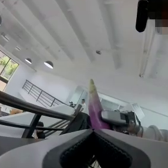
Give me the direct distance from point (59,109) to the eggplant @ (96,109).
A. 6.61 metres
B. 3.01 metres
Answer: B.
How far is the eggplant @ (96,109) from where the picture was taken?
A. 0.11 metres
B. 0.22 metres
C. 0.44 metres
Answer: B.
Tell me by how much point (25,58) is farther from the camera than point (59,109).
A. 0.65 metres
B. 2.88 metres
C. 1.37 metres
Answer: B.
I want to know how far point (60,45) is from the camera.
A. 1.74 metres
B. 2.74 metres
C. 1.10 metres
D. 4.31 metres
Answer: D.
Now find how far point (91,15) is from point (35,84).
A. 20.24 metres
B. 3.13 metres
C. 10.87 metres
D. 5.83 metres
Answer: D.
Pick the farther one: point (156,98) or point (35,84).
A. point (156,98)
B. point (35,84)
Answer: B.
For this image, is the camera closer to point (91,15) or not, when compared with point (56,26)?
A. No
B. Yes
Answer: B.
